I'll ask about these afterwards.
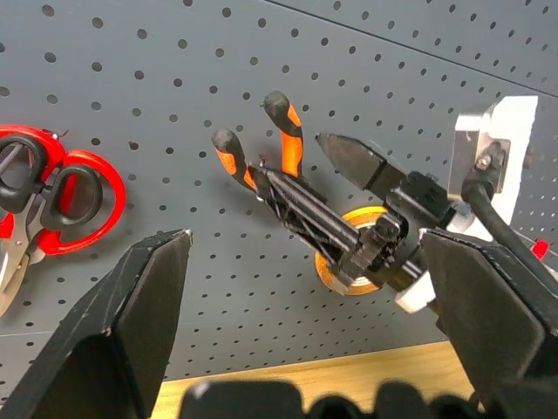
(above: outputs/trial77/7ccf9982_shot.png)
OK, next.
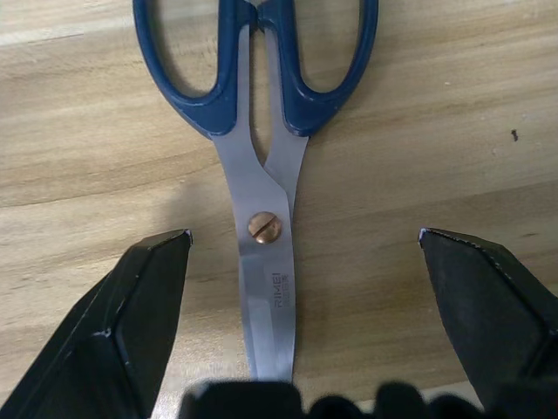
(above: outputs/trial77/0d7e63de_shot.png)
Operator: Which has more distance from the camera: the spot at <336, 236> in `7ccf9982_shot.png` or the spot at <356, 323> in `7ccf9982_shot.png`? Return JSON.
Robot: {"estimate": "spot at <356, 323> in `7ccf9982_shot.png`"}
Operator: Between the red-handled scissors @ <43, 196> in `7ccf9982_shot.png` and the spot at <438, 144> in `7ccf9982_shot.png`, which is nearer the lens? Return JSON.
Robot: {"estimate": "red-handled scissors @ <43, 196> in `7ccf9982_shot.png`"}
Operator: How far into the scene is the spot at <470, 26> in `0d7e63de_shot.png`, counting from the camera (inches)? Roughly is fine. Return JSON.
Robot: {"estimate_in": 5}
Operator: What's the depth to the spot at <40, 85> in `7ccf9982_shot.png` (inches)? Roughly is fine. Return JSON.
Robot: {"estimate_in": 8}
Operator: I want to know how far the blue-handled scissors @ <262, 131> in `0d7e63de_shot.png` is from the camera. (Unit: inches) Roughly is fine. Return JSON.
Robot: {"estimate_in": 5}
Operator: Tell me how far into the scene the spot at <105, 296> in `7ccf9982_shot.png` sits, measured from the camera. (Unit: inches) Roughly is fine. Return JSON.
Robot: {"estimate_in": 3}
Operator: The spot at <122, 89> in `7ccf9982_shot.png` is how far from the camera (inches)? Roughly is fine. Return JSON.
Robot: {"estimate_in": 9}
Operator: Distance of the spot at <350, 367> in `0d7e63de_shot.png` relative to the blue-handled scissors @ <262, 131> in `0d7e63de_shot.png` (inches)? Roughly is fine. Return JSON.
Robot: {"estimate_in": 3}
